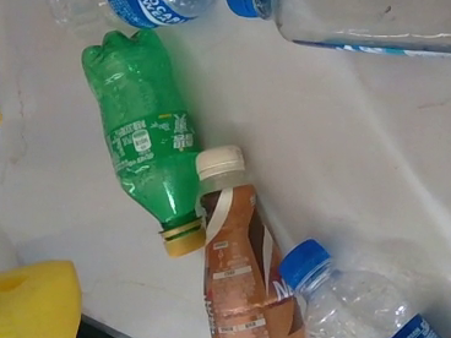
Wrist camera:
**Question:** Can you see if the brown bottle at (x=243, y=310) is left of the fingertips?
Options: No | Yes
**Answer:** Yes

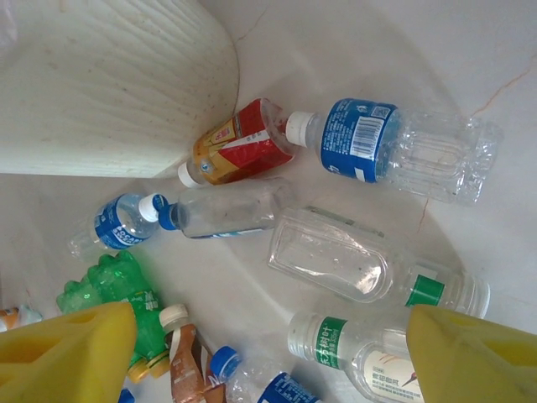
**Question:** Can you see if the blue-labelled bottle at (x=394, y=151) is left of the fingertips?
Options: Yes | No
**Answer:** No

